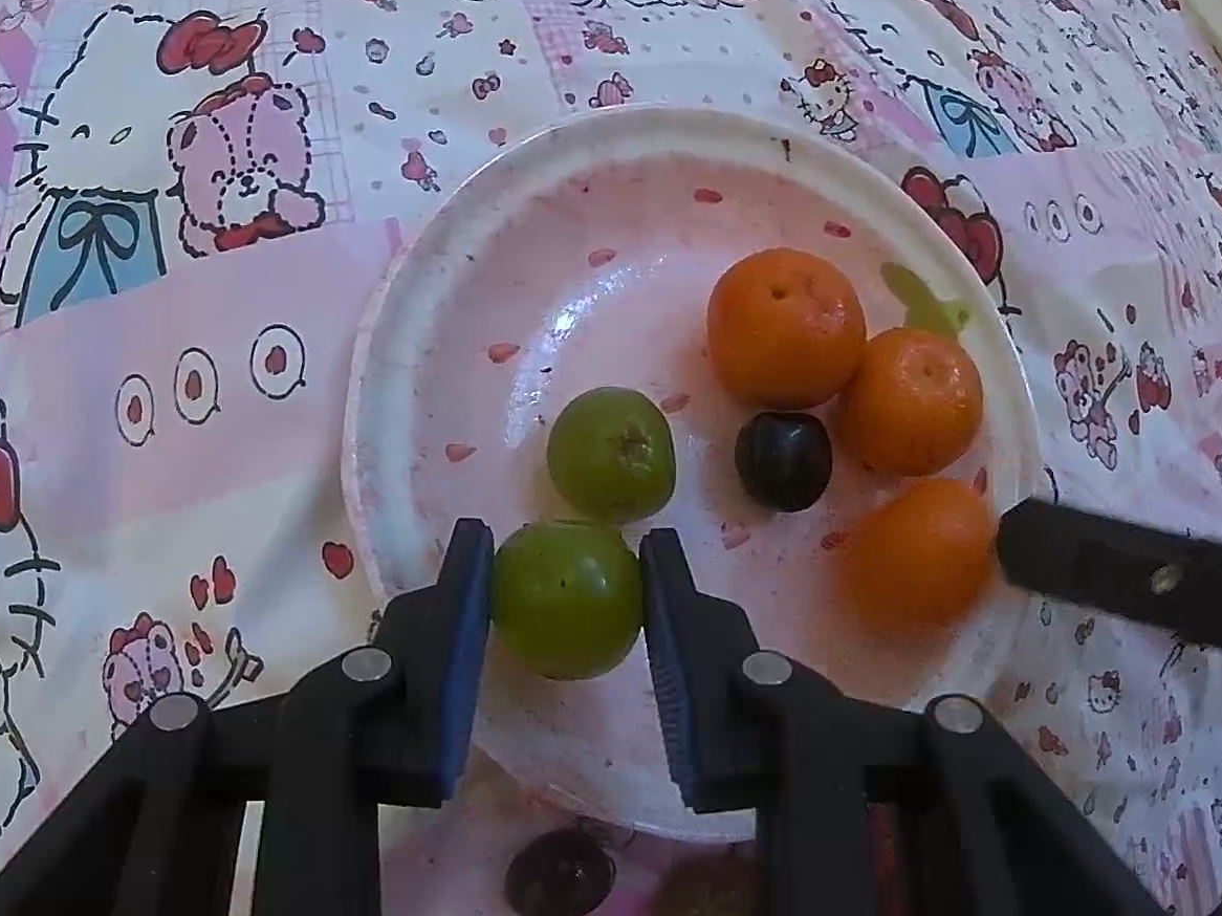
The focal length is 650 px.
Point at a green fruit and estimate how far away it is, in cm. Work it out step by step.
Location: (612, 453)
Opposite edges: (547, 463), (674, 448)
Size in pixels = √((674 - 547)² + (463 - 448)²) = 128 px
True size ≈ 2.9 cm
Distance from the camera = focal length · true size / size in pixels = 650 · 2.9 / 128 = 14.7 cm
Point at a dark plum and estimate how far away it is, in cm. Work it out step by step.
Location: (782, 459)
Opposite edges: (784, 412), (784, 513)
Size in pixels = 513 - 412 = 101 px
True size ≈ 2.6 cm
Distance from the camera = focal length · true size / size in pixels = 650 · 2.6 / 101 = 16.7 cm
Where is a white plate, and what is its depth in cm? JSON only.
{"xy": [391, 295], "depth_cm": 14.6}
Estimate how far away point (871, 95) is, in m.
0.196
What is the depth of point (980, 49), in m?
0.234
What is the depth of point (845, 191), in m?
0.187
